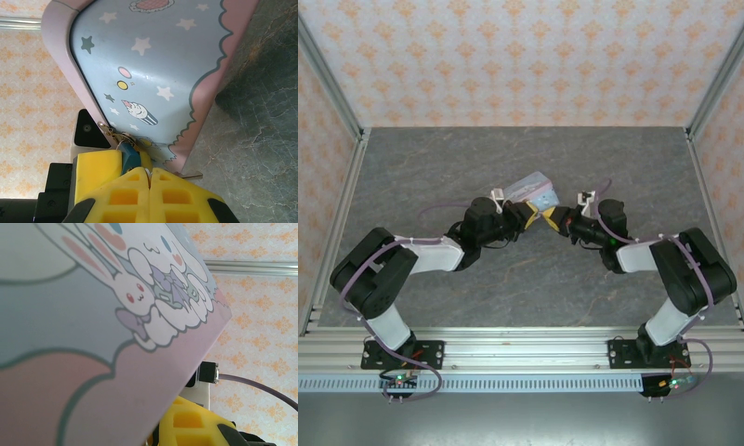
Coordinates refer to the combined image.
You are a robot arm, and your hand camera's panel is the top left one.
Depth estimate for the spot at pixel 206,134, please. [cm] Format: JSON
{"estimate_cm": 27.1}
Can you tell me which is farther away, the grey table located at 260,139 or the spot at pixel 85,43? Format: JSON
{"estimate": "grey table located at 260,139"}
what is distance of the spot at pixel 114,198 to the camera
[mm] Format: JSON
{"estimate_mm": 71}
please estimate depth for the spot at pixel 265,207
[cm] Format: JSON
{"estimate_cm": 16.8}
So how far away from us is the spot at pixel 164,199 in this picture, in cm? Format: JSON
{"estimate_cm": 7.1}
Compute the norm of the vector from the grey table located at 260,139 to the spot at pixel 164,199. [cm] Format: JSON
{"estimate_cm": 14.0}
